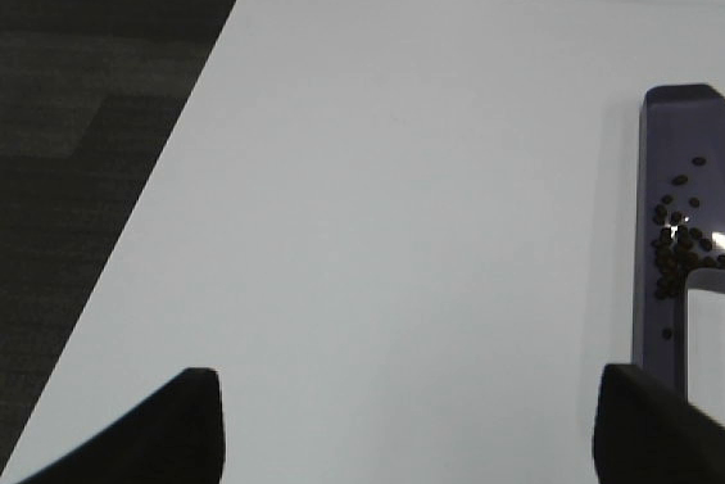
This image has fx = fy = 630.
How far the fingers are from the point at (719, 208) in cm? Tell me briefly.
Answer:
approx 42.9 cm
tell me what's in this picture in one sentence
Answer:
a mostly bare white table with a dark, shiny container holding small dark brown beans at the right edge, dark flooring at the left and two black gripper fingers at the bottom.
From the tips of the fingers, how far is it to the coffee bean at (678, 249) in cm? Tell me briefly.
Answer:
roughly 38.4 cm
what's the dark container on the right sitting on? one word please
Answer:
table
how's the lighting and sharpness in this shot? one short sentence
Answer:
it's a bit dim and slightly soft, with a few bright glints on the shiny dark surface.
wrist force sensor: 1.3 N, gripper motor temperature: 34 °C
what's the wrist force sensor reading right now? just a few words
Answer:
1.3 N
